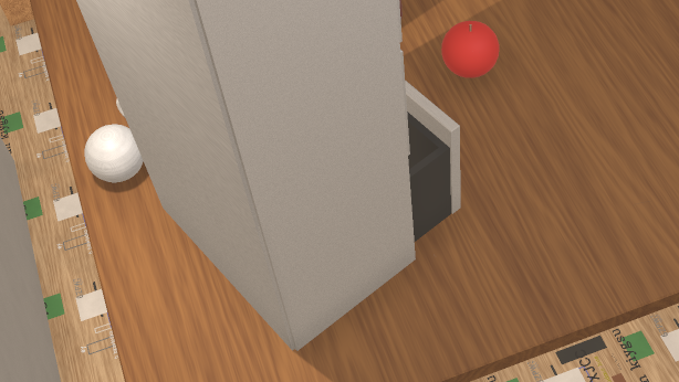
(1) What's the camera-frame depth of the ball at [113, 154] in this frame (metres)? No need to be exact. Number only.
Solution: 1.19
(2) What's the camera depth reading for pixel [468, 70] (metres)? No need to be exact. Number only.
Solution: 1.24
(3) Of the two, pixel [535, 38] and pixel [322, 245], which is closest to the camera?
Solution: pixel [322, 245]
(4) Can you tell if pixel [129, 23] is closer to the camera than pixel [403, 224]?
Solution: Yep
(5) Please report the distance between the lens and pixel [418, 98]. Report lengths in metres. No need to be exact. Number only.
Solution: 1.07
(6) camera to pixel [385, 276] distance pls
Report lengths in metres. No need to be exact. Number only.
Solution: 1.12
